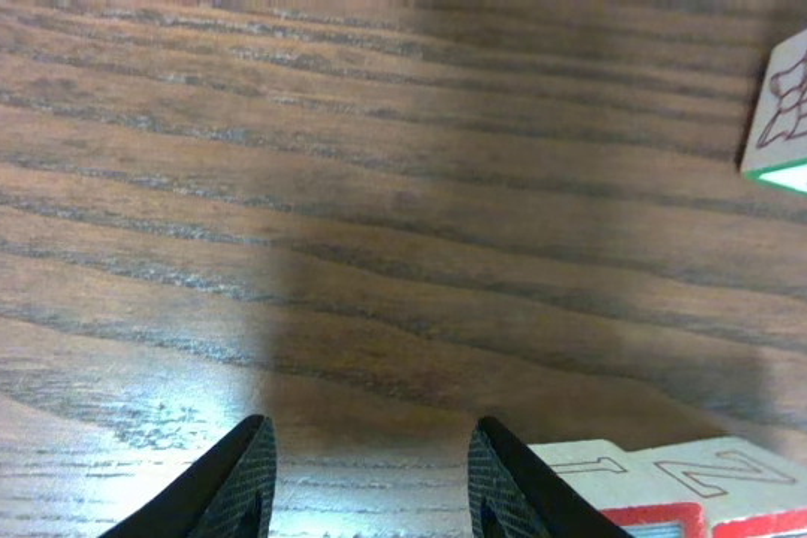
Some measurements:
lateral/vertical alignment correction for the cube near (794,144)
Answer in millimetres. Right by 90mm; up by 51mm.
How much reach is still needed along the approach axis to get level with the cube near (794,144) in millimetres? Around 31mm.
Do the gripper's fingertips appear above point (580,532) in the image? Yes.
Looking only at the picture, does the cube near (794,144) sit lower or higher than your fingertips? Higher.
